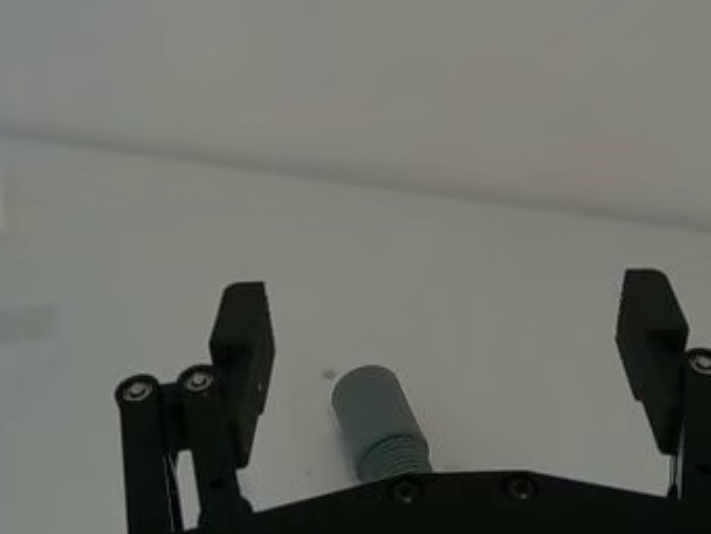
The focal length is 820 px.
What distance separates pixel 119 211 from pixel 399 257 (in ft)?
0.488

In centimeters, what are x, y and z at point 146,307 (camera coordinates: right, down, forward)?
(-9.1, 1.7, 37.0)

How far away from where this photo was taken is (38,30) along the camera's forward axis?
0.453m

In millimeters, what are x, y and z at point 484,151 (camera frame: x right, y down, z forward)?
(66, -59, 412)

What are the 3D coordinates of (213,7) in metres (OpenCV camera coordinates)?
(-0.071, -0.132, 0.411)

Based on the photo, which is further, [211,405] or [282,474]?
[282,474]

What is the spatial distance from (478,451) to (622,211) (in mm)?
170

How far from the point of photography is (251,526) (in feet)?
0.380

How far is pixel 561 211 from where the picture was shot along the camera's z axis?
0.419 m

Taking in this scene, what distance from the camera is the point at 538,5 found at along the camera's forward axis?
0.356 meters

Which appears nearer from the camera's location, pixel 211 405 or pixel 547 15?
pixel 211 405

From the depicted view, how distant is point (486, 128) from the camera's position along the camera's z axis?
1.326 feet

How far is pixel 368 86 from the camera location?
0.411m

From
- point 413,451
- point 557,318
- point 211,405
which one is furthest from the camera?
point 557,318

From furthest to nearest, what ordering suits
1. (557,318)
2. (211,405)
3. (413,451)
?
(557,318) → (413,451) → (211,405)

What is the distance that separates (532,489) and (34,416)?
0.835ft

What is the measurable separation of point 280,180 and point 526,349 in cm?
17.6

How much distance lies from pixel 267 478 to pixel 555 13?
0.231 metres

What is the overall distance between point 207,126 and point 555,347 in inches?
9.13

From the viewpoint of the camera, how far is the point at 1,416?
1.064 feet

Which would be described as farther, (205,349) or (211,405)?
(205,349)

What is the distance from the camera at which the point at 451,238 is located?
405mm

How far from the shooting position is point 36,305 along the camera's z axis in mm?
374
